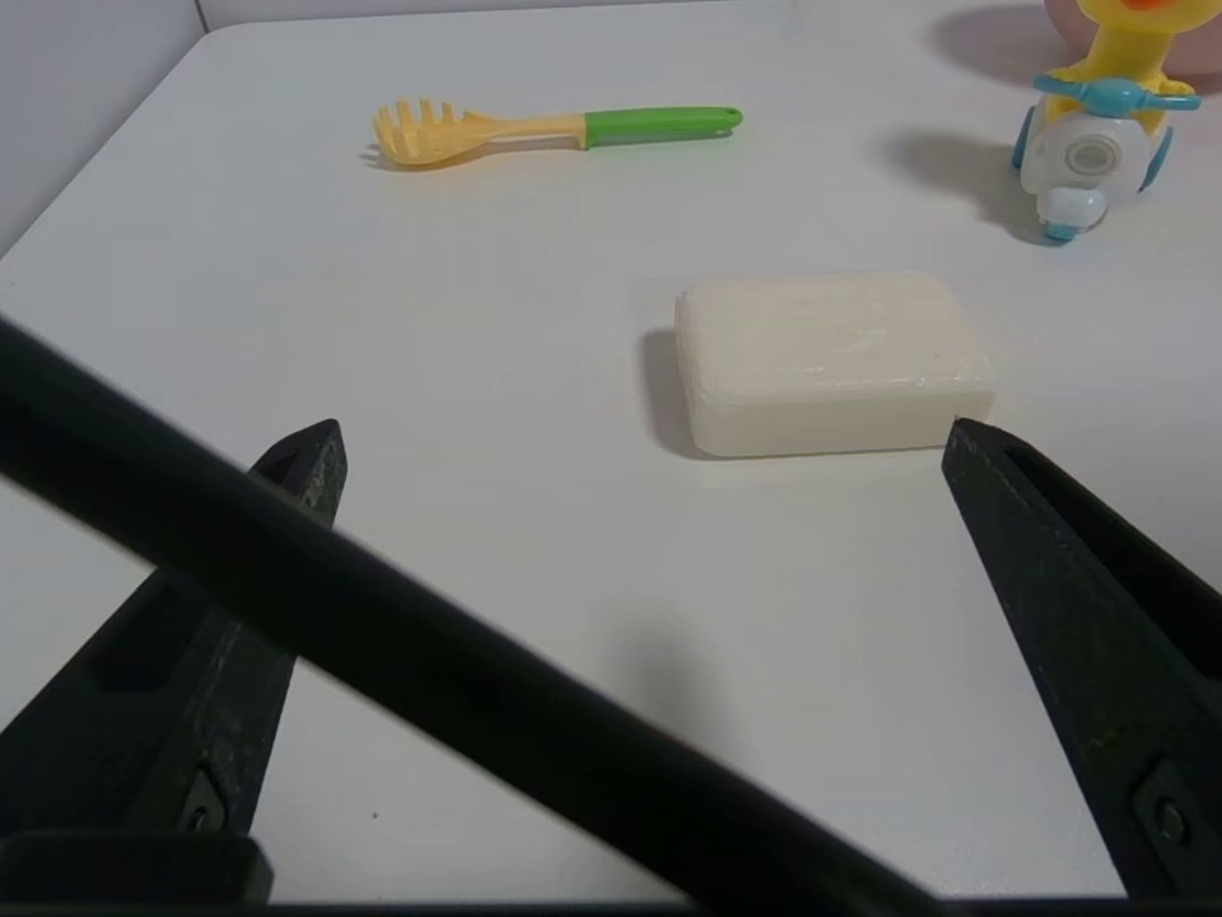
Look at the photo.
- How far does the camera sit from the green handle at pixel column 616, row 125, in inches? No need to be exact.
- 15 inches
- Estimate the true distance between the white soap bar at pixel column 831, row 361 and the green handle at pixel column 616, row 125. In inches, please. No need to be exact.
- 8 inches
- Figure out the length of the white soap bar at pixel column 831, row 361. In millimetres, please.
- 86 millimetres
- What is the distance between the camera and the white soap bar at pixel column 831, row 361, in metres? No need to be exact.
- 0.23 metres
